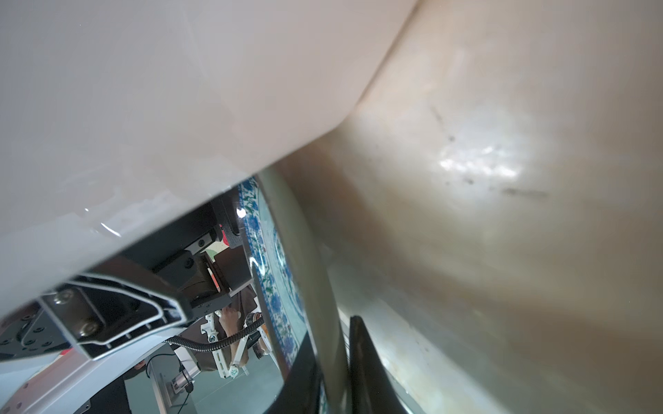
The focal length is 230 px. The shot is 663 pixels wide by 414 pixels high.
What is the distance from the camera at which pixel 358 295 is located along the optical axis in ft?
0.398

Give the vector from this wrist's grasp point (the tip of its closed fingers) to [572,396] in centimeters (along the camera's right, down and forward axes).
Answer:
(5.0, -1.2, -4.6)

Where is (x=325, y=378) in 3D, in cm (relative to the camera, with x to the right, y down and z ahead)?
(-0.3, 4.8, 6.5)

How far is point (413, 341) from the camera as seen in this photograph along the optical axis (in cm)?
9.4

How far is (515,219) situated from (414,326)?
64 mm

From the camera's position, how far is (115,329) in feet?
0.417

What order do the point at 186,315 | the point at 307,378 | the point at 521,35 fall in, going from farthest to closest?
the point at 186,315, the point at 307,378, the point at 521,35

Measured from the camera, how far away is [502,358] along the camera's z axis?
0.195 feet

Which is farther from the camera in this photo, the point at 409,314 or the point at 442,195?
the point at 409,314

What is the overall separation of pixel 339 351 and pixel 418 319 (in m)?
0.031

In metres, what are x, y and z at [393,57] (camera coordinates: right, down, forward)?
(0.011, -0.024, 0.043)

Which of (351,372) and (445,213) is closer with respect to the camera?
(445,213)

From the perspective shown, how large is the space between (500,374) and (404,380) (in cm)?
7.6

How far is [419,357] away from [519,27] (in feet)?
0.353

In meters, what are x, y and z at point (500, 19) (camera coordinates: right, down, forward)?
(0.022, -0.022, 0.031)

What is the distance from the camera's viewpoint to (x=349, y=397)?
7.0 centimetres

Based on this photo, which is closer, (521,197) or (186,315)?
(521,197)

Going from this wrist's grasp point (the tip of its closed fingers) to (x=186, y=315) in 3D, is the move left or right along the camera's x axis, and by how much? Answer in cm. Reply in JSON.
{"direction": "left", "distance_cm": 7.6}

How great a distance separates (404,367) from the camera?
0.378ft

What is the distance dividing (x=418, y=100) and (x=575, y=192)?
27 mm

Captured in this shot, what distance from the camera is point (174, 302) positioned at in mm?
113

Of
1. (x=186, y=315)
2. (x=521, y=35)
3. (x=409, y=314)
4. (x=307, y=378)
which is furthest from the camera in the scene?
(x=186, y=315)

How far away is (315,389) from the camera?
6.3cm

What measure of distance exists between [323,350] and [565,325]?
0.056 meters

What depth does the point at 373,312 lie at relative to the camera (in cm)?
11.4

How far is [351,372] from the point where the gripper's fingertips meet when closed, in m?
0.021
